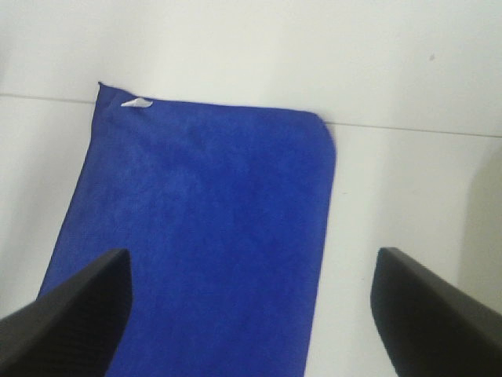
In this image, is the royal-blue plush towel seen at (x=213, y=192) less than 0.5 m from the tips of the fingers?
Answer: yes
